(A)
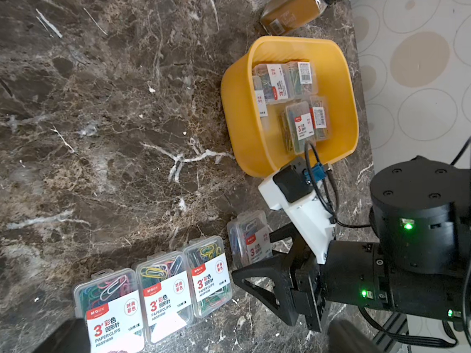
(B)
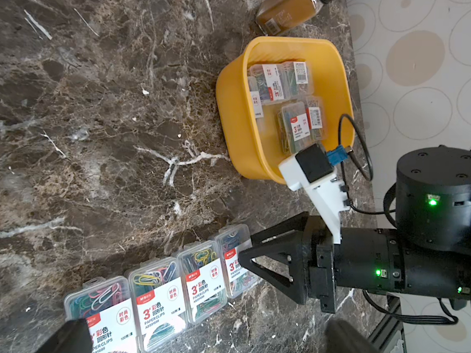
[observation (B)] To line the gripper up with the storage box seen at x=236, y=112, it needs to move 35 mm right.
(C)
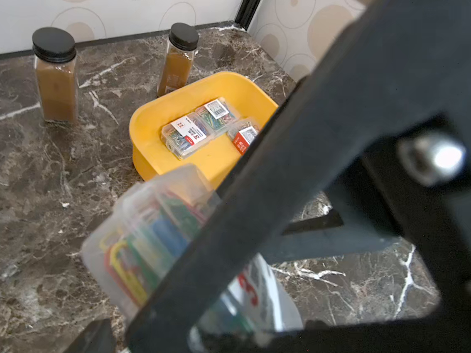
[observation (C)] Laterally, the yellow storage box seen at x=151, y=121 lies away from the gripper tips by 75 mm left.
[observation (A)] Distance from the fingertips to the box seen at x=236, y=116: 267 mm.
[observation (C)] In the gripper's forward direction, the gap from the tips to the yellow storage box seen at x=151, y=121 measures 309 mm.
